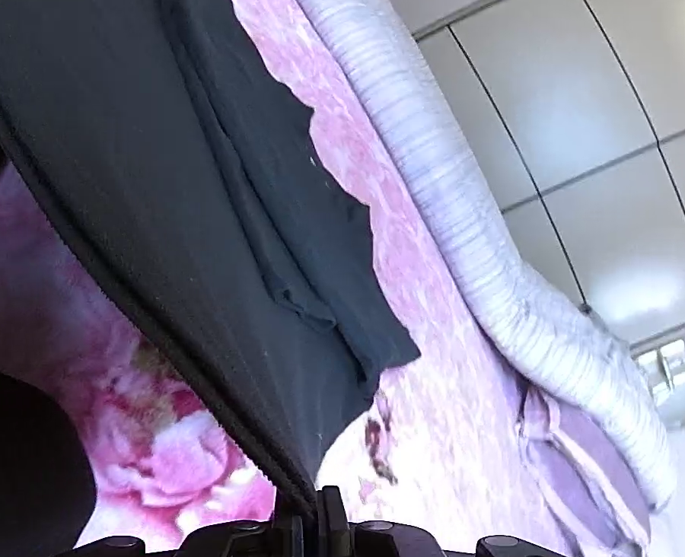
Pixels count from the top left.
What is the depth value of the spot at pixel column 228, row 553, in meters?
0.080 meters

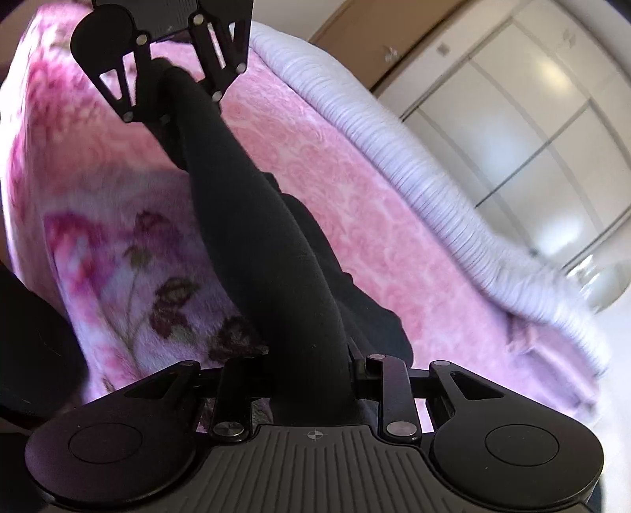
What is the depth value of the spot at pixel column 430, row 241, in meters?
0.745 meters

